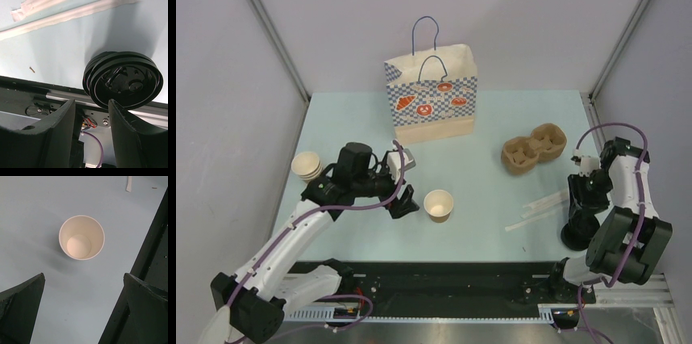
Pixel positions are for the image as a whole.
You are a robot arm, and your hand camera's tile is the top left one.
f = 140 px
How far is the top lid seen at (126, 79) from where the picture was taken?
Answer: The photo places the top lid seen at (126, 79) at a depth of 0.177 meters.
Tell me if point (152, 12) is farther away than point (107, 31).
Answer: no
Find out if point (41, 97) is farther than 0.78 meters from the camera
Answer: no
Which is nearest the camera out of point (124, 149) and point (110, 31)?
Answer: Of point (124, 149) and point (110, 31), the camera is closer to point (124, 149).
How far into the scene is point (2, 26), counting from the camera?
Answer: The distance from the camera to point (2, 26) is 0.224 meters.
